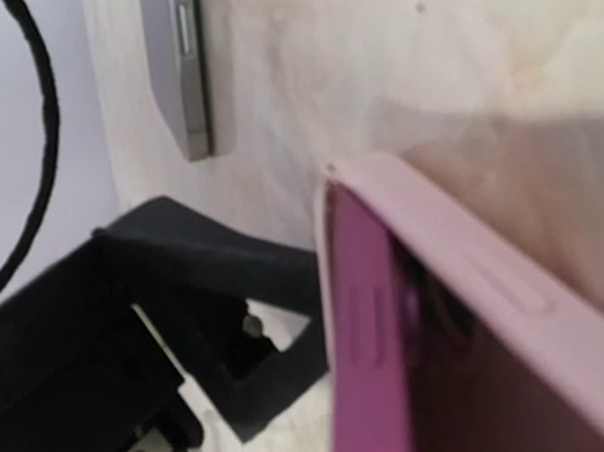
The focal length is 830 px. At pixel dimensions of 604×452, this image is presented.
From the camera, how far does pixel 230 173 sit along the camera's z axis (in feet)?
0.882

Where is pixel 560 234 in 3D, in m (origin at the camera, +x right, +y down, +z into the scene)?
(0.032, 0.001, 0.100)

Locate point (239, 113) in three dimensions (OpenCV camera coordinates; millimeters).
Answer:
(-18, -33, 241)

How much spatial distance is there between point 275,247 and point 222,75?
90 millimetres

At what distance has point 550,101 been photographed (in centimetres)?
9.5

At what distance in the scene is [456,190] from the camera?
0.123m

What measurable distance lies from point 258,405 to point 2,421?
0.063 metres

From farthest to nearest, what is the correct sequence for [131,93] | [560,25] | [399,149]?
[131,93] → [399,149] → [560,25]

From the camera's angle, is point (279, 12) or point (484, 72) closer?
point (484, 72)

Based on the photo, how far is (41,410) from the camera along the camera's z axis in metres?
0.197

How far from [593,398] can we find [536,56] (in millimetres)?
43

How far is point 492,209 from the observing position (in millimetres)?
114

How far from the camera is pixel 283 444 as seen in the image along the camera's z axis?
0.284 m

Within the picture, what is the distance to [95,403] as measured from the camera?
0.207 metres

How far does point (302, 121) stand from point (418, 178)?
6.6 cm

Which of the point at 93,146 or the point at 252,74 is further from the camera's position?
the point at 93,146

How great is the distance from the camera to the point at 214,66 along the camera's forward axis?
0.256 meters

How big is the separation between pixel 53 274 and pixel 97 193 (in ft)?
1.832

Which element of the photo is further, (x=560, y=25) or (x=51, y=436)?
(x=51, y=436)

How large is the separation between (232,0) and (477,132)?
0.125 m

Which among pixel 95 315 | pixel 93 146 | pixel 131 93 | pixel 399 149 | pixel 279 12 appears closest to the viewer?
pixel 399 149

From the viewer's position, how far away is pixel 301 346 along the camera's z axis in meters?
0.181

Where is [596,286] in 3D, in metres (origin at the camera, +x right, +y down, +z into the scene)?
(0.035, 0.007, 0.094)
